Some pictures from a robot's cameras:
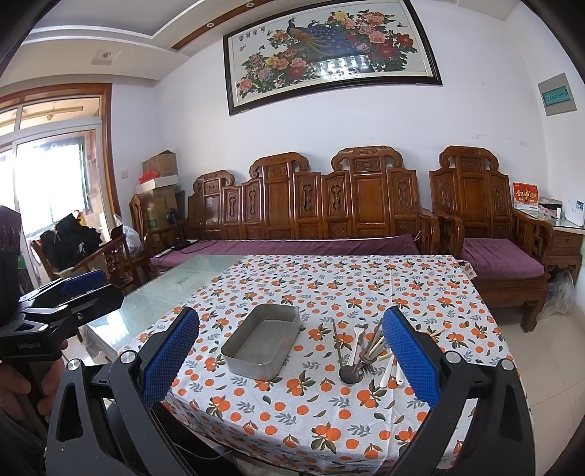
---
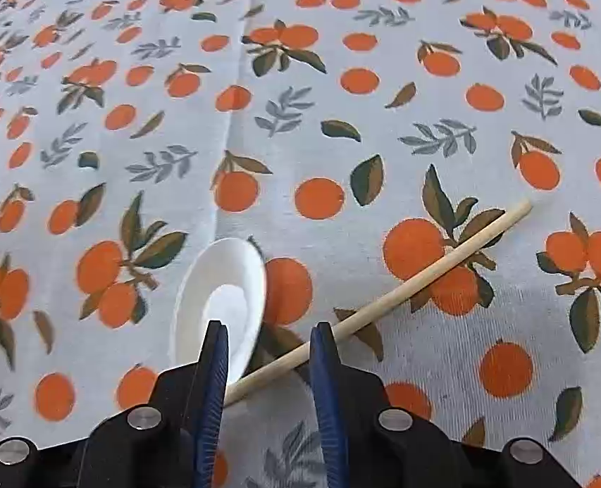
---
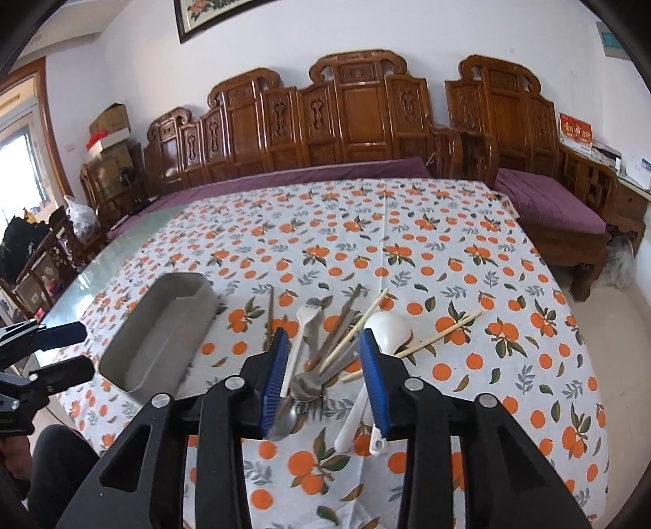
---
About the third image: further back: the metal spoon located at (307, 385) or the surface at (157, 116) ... surface at (157, 116)
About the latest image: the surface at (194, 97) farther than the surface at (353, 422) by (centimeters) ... 104.8
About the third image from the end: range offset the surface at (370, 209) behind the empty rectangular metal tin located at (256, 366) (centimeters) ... 112.4
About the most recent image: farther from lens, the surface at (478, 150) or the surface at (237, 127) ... surface at (237, 127)
